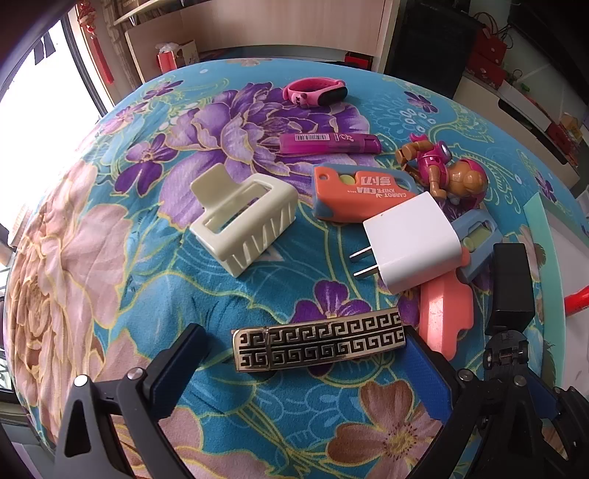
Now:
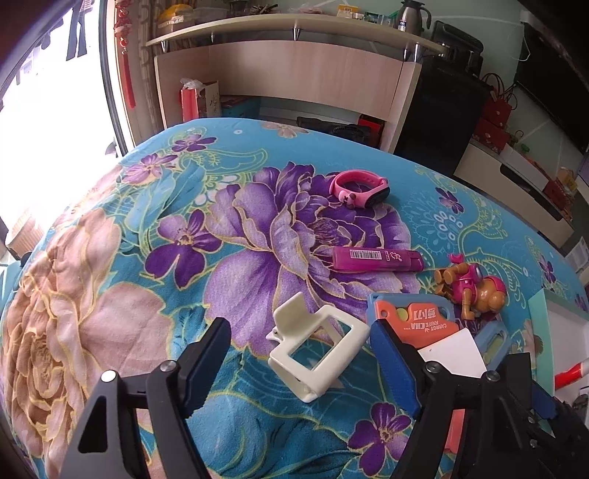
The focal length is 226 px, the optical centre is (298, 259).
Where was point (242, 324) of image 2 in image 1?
[187, 209]
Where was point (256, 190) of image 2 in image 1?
[213, 107]
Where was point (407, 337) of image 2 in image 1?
[353, 201]
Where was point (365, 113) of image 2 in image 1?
[351, 50]
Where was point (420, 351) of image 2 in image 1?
[372, 217]
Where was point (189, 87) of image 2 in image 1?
[165, 51]
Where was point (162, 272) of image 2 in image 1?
[127, 187]
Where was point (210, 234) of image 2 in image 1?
[168, 148]
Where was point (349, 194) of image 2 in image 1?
[300, 94]
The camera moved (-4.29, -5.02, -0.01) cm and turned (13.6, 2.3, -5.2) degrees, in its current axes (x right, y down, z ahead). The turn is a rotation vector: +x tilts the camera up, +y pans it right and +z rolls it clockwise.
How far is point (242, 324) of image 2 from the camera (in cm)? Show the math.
Same point in image 1: (187, 209)
Lens distortion: too large to triangulate
Estimated depth ~ 14.0 cm
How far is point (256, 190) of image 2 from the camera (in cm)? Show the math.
Same point in image 1: (213, 107)
Lens distortion: too large to triangulate
Estimated depth ~ 21.8 cm
